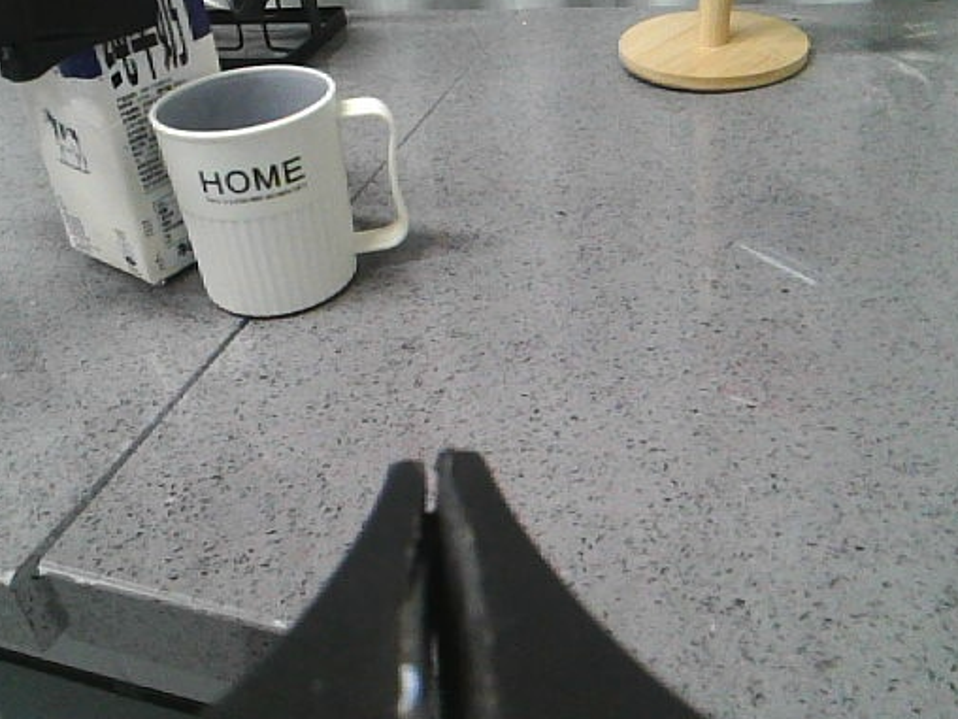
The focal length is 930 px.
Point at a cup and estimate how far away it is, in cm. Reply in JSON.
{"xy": [247, 136], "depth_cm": 38.2}
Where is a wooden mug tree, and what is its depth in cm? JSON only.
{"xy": [710, 50], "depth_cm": 63.4}
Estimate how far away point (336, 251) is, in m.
0.434
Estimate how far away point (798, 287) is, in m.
0.411
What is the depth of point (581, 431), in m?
0.348
